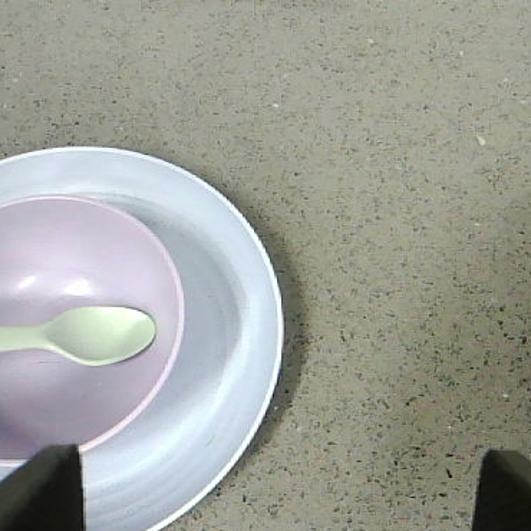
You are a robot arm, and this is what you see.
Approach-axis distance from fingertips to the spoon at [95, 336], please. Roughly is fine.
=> Roughly 23 cm.
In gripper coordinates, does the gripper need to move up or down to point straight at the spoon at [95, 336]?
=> In the gripper's frame, pointing straight at the spoon at [95, 336] requires the gripper to move down.
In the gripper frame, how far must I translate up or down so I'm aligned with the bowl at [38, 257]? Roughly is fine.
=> The up/down offset of the bowl at [38, 257] from the tool axis, in gripper coordinates, is 3 cm down.
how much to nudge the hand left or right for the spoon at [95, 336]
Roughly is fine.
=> 9 cm to the left to line up with the spoon at [95, 336].
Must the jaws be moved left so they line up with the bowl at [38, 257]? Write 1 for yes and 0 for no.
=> 1
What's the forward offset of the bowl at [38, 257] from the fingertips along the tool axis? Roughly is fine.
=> Roughly 26 cm ahead of the tips.
